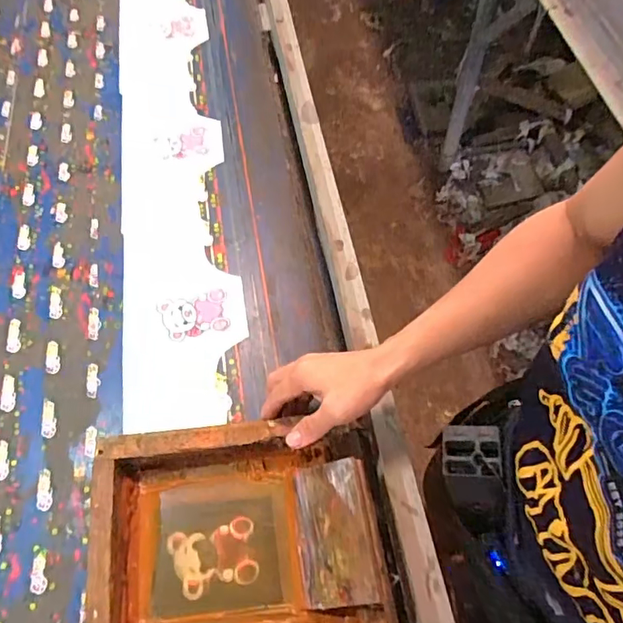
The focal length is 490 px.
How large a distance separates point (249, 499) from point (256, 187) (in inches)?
16.72

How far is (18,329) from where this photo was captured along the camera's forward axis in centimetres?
58.9

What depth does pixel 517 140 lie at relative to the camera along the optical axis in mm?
1788

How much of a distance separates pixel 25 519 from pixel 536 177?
5.953ft

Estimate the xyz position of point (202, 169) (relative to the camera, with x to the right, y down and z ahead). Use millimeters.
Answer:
(-162, -209, 709)

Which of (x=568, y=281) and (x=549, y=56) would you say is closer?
(x=568, y=281)

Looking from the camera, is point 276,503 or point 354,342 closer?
point 276,503

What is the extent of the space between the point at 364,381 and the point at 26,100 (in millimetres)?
714

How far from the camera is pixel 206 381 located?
0.577 metres

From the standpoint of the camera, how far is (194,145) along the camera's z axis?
0.727 metres

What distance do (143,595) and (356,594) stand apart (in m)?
0.209

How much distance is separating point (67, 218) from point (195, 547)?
46.2 centimetres

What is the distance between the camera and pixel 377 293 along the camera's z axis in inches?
69.50

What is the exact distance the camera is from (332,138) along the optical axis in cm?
200.8

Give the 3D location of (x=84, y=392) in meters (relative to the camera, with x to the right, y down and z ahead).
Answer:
(-0.270, 0.095, 0.565)

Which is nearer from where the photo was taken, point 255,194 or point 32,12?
point 255,194

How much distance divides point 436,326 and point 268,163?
412mm

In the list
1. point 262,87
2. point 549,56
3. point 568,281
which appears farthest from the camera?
point 549,56

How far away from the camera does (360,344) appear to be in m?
0.608

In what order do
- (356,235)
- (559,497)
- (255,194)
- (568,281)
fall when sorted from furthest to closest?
(356,235) > (255,194) > (568,281) > (559,497)

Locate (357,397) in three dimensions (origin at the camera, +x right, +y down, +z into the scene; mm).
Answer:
(39, 77, 453)

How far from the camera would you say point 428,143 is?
2.003 meters

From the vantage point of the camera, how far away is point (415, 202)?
6.217 feet
